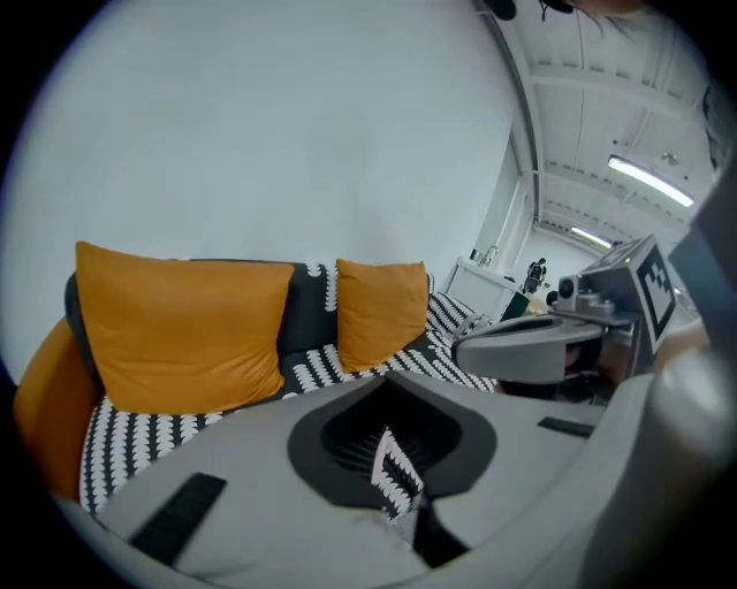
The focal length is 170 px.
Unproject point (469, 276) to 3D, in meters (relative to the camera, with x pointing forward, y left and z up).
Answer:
(1.433, -0.834, 0.136)

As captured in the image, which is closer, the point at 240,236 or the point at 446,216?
the point at 240,236

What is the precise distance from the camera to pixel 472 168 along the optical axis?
1.014 meters

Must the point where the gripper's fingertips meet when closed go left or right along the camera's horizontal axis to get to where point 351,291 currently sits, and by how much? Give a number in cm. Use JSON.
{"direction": "left", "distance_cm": 8.0}

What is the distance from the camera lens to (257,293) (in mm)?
342

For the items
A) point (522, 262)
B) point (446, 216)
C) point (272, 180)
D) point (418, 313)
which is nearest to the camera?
point (272, 180)

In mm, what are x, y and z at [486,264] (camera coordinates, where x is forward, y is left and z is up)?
(1823, -1301, 328)

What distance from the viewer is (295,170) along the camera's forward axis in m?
0.457

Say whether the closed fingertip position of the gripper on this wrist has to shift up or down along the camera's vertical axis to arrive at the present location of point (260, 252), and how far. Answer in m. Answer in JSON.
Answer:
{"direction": "up", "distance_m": 0.184}

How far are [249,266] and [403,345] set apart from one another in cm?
62.8

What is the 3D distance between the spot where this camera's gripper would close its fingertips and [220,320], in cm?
37.3

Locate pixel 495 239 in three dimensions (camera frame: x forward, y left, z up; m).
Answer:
(2.663, -2.138, 0.930)

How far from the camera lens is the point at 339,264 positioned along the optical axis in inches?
20.12

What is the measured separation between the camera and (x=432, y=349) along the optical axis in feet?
2.495

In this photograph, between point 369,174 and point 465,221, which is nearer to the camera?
point 369,174

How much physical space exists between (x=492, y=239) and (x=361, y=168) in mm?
2849

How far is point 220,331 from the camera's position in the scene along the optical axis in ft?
0.946

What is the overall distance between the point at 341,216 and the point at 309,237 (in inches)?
5.85

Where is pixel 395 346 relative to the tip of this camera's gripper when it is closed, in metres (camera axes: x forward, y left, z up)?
(0.554, -0.071, -0.165)

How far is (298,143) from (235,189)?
240 mm

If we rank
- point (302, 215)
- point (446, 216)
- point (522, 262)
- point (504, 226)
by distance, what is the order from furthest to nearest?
point (522, 262) > point (504, 226) > point (446, 216) > point (302, 215)

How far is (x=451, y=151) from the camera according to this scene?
0.819m

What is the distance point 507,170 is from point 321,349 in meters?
3.511

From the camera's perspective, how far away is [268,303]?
366 mm

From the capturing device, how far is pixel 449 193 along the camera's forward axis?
98.2 centimetres

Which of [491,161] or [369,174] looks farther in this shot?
[491,161]

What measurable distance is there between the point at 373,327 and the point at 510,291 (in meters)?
1.319
